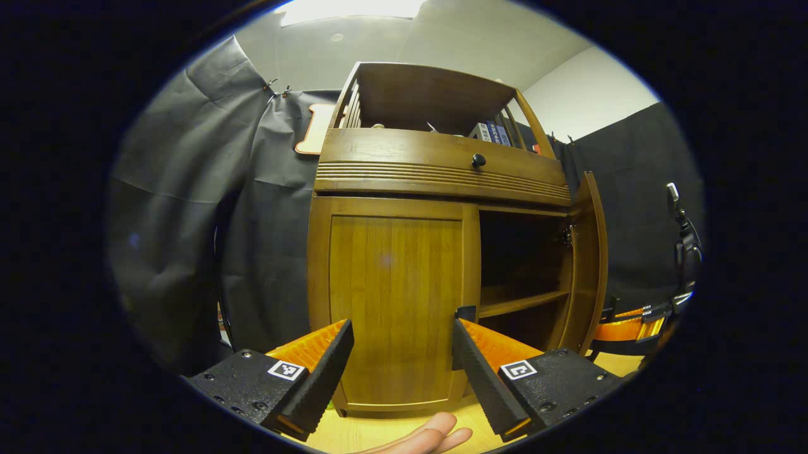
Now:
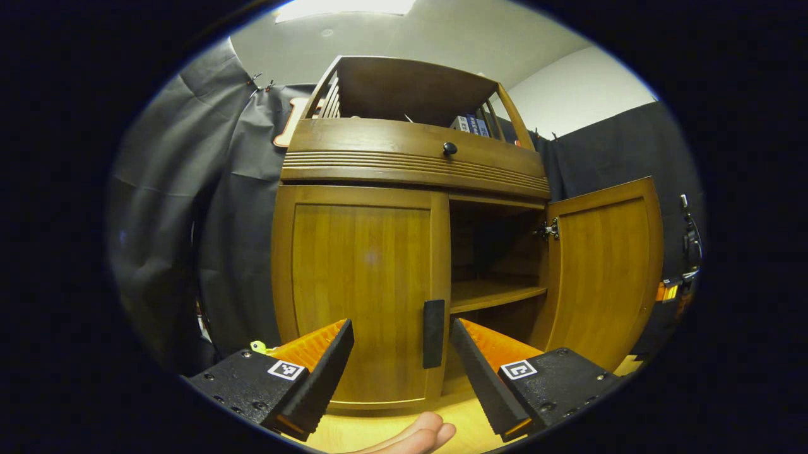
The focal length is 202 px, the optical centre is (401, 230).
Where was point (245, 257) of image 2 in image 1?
[270, 263]
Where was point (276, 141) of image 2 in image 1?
[298, 148]
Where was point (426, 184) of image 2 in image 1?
[457, 196]
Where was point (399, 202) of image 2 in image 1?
[432, 214]
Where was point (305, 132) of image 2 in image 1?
[335, 142]
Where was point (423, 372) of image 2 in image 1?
[449, 375]
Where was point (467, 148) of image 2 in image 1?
[492, 158]
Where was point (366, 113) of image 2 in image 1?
[388, 121]
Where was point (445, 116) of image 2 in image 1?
[466, 122]
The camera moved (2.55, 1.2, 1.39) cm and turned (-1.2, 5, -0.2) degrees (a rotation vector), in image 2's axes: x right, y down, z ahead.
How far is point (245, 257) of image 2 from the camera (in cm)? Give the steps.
Same point in image 1: (270, 263)
Lens distortion: too large to triangulate
Depth ≈ 53.7 cm
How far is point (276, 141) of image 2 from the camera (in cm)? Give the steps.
Same point in image 1: (298, 148)
Lens distortion: too large to triangulate
Depth ≈ 62.9 cm
